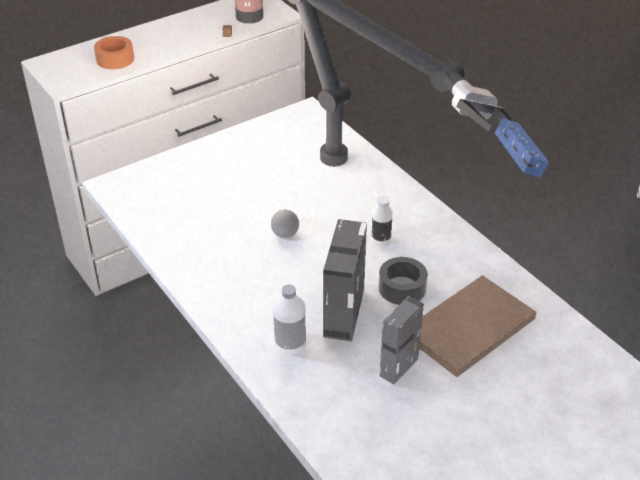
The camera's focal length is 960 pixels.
Operator: depth of the box near x=344, y=279
Answer in m. Reply in plain English.
Robot: Looks like 1.98 metres.
Operator: Is the point at x=482, y=219 further back in the scene than the bottle near x=289, y=321? True or false?
Robot: true
Operator: Which has more distance from the camera: the point at x=437, y=42 or the point at x=504, y=295? Reply in plain English.
Robot: That would be the point at x=437, y=42.
Operator: quick check: the point at x=453, y=314 or the point at x=490, y=77 closer to cam? Reply in plain English.
Robot: The point at x=453, y=314, by the look of it.
Operator: How far does the point at x=347, y=1 lie from the point of view of this shot, in m? Reply in plain English.
Robot: Roughly 4.75 metres from the viewpoint.
